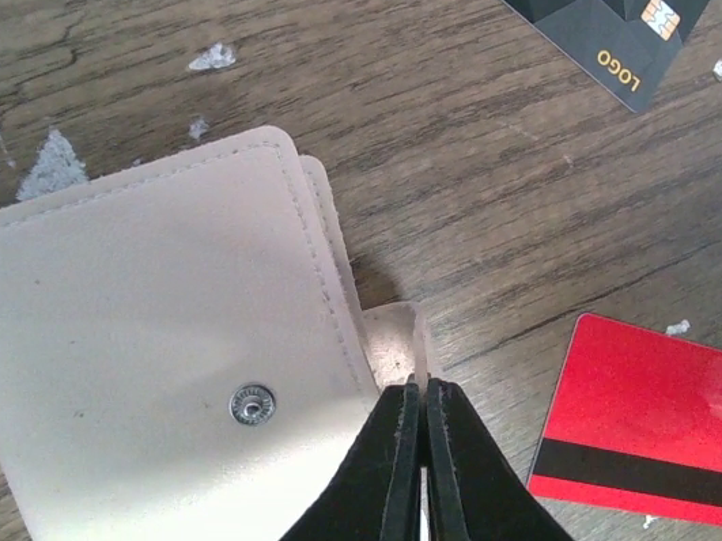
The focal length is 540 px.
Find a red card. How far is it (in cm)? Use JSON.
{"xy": [664, 426], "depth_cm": 16.1}
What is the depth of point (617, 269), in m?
0.153
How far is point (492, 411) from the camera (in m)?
0.146
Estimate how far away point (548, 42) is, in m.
0.143
